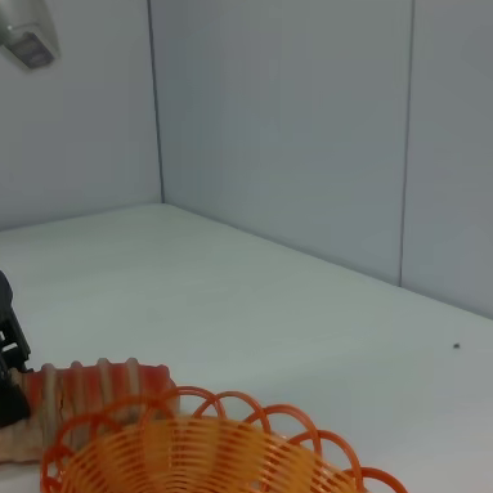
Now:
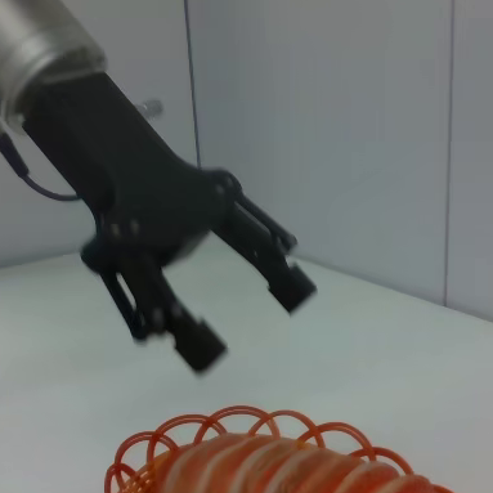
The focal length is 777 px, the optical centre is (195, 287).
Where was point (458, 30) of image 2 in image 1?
[418, 8]
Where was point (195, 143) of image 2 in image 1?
[154, 117]
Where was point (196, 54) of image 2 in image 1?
[156, 25]
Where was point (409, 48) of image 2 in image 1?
[369, 25]
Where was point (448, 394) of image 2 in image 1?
[397, 376]
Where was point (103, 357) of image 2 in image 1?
[52, 334]
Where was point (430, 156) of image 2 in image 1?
[387, 136]
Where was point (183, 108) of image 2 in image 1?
[142, 81]
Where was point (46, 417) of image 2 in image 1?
out of view
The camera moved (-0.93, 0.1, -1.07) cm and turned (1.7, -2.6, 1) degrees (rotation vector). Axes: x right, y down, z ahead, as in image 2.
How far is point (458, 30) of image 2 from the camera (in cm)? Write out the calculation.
Same point in image 1: (418, 8)
Lens distortion: small
With the camera's turn undone = (418, 8) rotated by (-1.7, 2.6, -1) degrees = (449, 26)
Shift in x = 449 − 458 = -9 px, too small to triangulate
Depth ≈ 60.4 cm
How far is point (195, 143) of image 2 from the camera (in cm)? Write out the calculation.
Same point in image 1: (154, 117)
Lens distortion: small
With the camera's turn undone = (154, 117) rotated by (-1.7, 2.6, -1) degrees = (187, 142)
Shift in x = 187 − 195 = -8 px, too small to triangulate
Depth ≈ 101.2 cm
